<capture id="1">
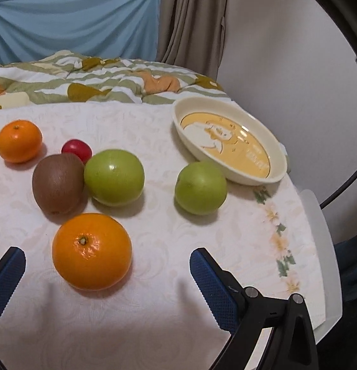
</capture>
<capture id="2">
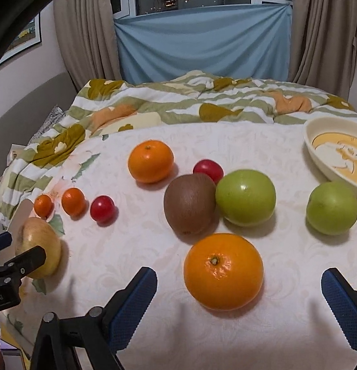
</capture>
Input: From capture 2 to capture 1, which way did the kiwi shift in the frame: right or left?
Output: Left
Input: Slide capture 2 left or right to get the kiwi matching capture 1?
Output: Left
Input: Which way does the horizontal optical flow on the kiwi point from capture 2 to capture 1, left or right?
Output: Left
